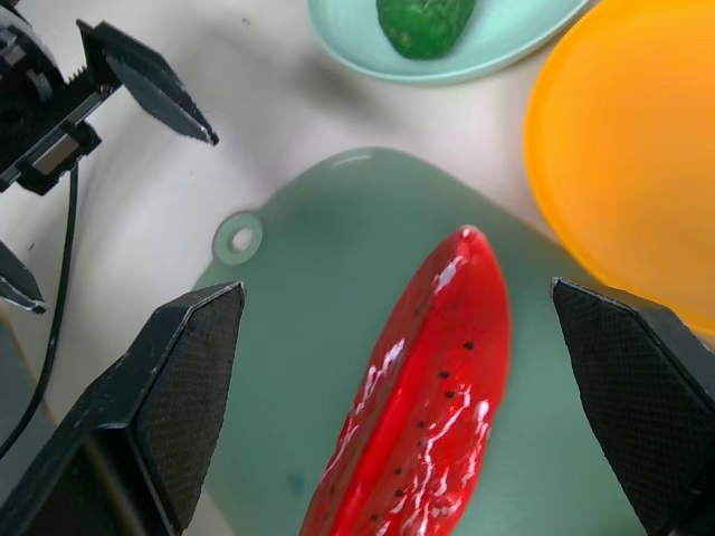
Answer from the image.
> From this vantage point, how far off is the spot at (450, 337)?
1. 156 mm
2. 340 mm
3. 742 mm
1
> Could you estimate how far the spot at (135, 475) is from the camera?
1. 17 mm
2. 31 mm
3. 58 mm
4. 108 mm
3
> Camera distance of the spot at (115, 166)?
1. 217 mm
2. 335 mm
2
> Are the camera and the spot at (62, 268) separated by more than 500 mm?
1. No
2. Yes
1
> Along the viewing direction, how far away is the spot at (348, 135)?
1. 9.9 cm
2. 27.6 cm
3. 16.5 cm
2
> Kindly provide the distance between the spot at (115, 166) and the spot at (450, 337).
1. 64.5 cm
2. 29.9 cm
2
